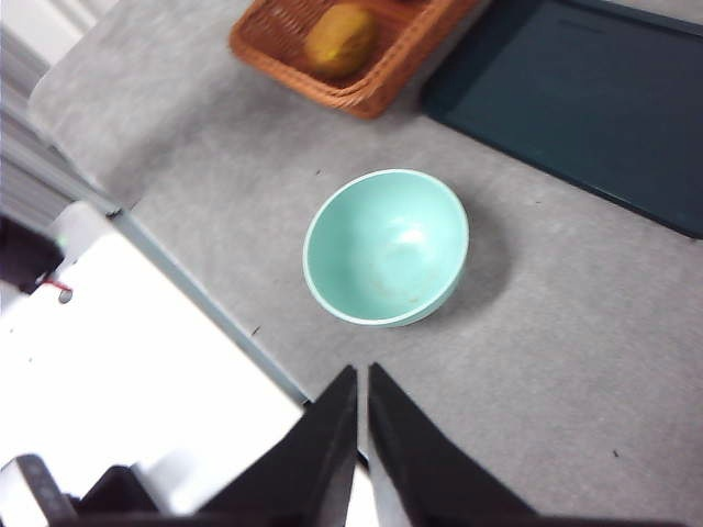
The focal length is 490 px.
> Can you tell me which is farther away, pixel <687, 361> or pixel <344, 203>?
pixel <344, 203>
> Camera distance of the flat dark tray at pixel <582, 99>? I need it in cm.
39.6
> Pixel <169, 300> or pixel <555, 415>, farther from camera?
pixel <169, 300>
> Of pixel <122, 98> and the yellow-brown fruit at pixel <338, 36>, which is a longer way from the camera?
pixel <122, 98>
> Which is nearer in depth, pixel <311, 54> or pixel <310, 233>?
pixel <310, 233>
> Find the distance between the yellow-brown fruit at pixel <338, 36> and pixel <311, 54>. I need it in cm.
3.5
